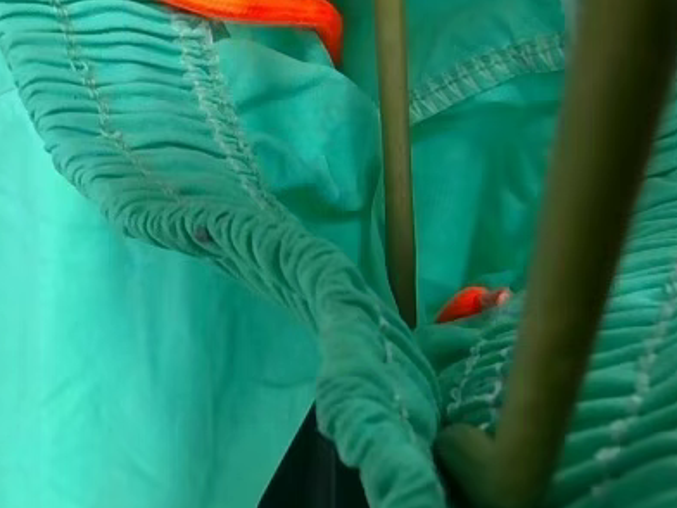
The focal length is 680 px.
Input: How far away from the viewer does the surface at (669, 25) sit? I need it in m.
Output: Around 0.063 meters.
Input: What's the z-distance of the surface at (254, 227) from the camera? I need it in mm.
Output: Looks like 79 millimeters.
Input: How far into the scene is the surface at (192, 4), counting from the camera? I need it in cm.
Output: Around 11.1 centimeters.
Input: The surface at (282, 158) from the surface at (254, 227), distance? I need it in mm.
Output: It's about 37 millimeters.
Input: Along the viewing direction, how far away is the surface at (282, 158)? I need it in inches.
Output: Approximately 4.5 inches.
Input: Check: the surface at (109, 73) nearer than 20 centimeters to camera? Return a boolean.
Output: true
